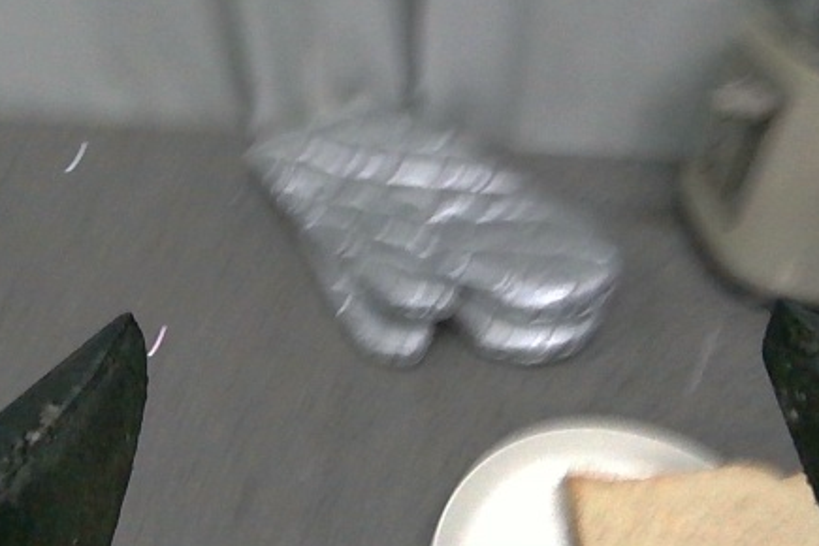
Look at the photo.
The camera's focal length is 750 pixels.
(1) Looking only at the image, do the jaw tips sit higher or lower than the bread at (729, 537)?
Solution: higher
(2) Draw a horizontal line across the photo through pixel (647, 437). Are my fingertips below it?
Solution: no
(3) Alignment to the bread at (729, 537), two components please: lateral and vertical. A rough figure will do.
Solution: 16 cm to the right; 25 cm down
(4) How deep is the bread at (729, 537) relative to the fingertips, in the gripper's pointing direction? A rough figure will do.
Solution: 13 cm
